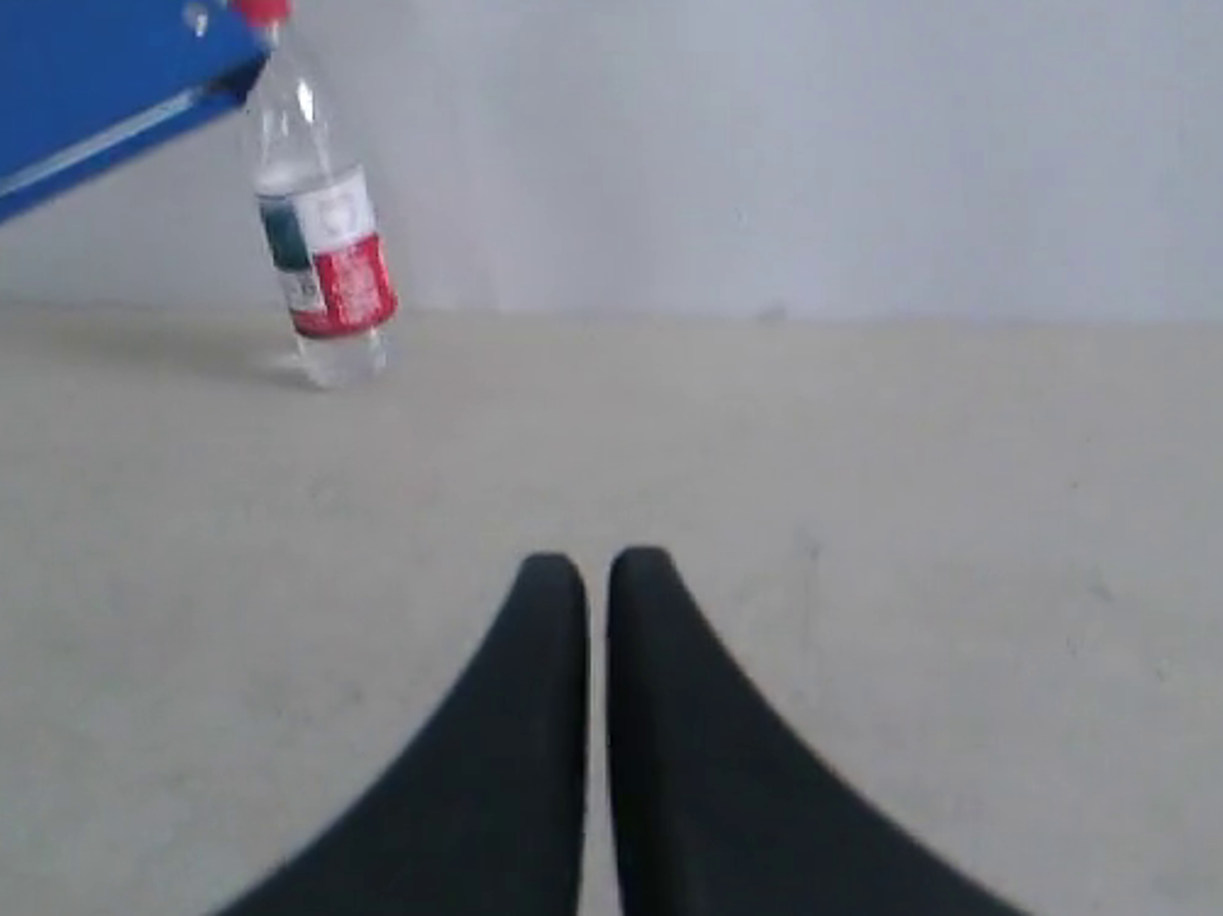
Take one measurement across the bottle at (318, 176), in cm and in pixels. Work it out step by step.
Actual size ≈ 6.1 cm
Edge pixels: (257, 193), (361, 166)
Apparent size = √((361 - 257)² + (193 - 166)²) = 107 px
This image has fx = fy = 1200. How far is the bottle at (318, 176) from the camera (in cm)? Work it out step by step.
Distance from the camera = focal length · actual size / apparent size = 1200 · 6.1 / 107 = 68.4 cm
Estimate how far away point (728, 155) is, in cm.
69.0
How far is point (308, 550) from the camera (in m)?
0.582
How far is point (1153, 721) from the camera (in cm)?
40.2
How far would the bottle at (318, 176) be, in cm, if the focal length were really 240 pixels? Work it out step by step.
Distance from the camera = focal length · actual size / apparent size = 240 · 6.1 / 107 = 13.7 cm
